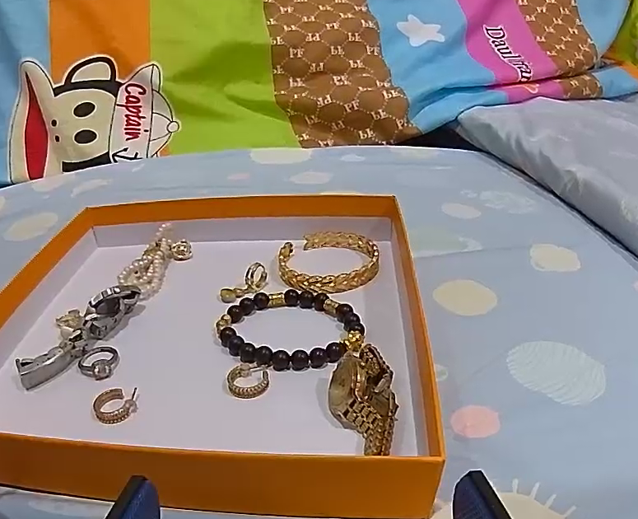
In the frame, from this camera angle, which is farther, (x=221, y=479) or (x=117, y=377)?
(x=117, y=377)

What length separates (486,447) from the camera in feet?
0.570

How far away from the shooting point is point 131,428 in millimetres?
186

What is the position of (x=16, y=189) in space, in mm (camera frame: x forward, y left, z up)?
(482, 324, 90)

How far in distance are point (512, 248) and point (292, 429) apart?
20.6cm

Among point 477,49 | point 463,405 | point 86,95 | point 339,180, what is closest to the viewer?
point 463,405

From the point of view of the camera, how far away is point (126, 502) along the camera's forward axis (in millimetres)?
89

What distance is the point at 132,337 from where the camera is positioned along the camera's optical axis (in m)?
0.240

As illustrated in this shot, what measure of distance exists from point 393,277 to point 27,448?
0.207 meters

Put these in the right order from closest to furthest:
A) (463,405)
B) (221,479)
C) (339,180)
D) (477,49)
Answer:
(221,479)
(463,405)
(339,180)
(477,49)

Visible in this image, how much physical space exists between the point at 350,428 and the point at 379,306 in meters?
0.087

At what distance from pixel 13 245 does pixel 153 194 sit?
12.7 centimetres

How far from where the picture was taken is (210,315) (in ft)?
0.838

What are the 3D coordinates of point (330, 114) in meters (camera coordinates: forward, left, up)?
(0.583, -0.014, 0.170)

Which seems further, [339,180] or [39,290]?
[339,180]

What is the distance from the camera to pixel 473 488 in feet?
0.322

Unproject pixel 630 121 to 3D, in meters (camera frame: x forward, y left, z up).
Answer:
(0.573, -0.407, 0.202)

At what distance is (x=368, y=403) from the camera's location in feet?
0.588

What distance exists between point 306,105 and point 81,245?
0.353m

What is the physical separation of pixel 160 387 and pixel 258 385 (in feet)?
0.145

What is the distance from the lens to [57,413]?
19.3 cm

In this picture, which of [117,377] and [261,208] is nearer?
[117,377]

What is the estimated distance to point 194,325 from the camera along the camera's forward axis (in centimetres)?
24.7
